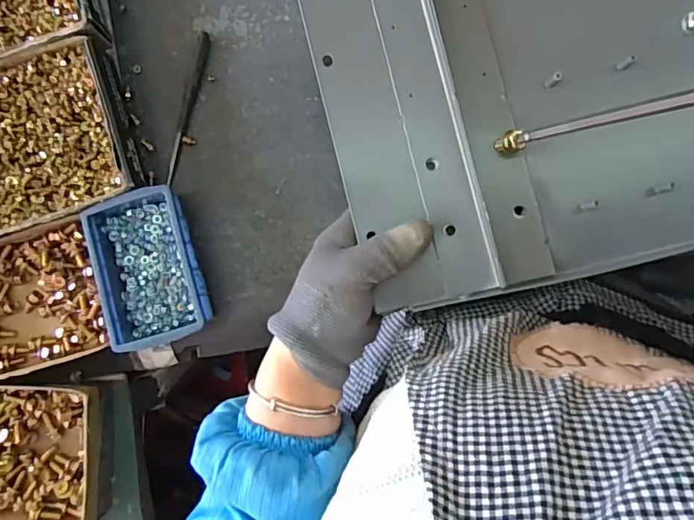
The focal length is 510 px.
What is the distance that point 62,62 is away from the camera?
1.617ft

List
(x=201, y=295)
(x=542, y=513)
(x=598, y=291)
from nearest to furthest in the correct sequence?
(x=542, y=513) < (x=598, y=291) < (x=201, y=295)

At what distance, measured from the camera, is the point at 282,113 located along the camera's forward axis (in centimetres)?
52.9

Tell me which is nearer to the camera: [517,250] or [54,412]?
[517,250]

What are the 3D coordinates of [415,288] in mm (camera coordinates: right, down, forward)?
(46, 18, 355)

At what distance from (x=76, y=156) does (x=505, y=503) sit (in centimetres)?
51.0

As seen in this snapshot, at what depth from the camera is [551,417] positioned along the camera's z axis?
0.749 ft

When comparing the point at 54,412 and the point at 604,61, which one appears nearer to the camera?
the point at 604,61

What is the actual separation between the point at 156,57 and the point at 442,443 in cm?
49.6

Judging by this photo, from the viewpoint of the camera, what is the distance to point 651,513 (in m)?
0.188

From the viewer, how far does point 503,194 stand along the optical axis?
0.348m

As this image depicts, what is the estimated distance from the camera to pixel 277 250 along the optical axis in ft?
1.722

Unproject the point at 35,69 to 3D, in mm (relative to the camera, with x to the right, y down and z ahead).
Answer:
(-325, -199, 496)

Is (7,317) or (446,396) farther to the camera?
(7,317)

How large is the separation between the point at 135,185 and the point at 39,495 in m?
0.338

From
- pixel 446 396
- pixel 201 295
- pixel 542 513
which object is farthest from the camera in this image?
pixel 201 295

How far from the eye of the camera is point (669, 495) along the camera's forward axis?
0.628 ft

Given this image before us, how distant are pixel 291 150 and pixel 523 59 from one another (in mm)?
257

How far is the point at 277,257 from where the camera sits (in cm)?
52.4

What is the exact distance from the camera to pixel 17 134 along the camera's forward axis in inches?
20.28

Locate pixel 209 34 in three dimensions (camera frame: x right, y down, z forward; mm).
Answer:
(-150, -246, 528)

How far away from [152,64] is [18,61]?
0.133 meters

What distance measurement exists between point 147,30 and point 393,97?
0.340 m
